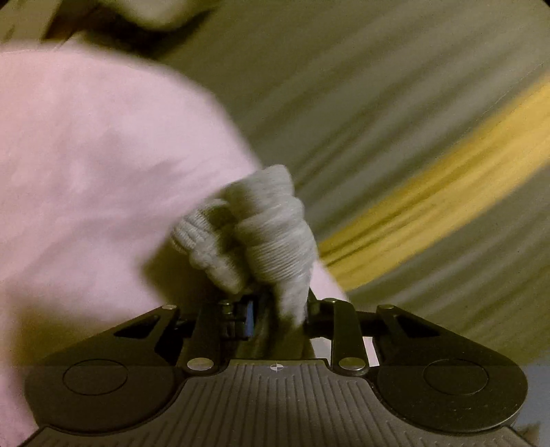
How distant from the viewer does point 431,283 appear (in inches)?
43.48

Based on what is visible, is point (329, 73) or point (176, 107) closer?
point (176, 107)

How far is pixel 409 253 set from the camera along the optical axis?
43.83 inches

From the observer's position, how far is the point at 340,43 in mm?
881

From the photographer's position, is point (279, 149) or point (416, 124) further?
point (279, 149)

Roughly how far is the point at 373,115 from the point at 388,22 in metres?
0.47

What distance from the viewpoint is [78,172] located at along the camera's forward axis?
0.21 metres

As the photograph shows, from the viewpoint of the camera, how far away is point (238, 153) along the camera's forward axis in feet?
1.77

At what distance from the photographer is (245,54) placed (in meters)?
1.03

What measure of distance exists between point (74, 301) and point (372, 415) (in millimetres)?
223

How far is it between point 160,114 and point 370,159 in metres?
0.89

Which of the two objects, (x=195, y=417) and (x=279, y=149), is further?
(x=279, y=149)

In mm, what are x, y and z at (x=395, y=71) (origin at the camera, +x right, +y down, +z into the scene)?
(516, -662, 850)

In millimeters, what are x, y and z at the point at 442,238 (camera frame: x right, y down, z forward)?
(809, 50, 1039)

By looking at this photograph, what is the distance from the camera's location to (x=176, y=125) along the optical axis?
39.9 centimetres

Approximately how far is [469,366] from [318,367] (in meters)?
0.04

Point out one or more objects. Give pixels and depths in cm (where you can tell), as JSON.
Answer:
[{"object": "pants", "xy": [261, 234]}, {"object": "pink blanket", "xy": [86, 172], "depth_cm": 22.4}]

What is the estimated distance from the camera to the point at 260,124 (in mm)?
1126
